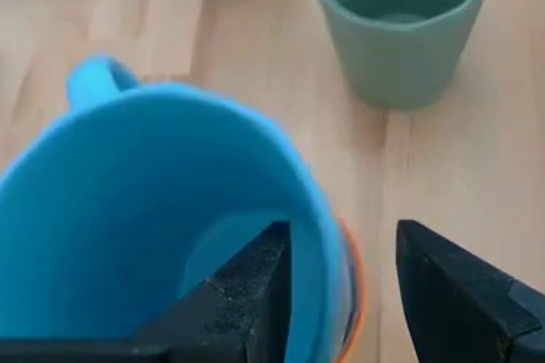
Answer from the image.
1. Reading the photo left to right like a line of English text, do you come to the bright blue mug after or before the photo's centre?
Before
2. If the goal is to get the bright blue mug nearer the photo's vertical midline, should I tap its left or right side?
Left
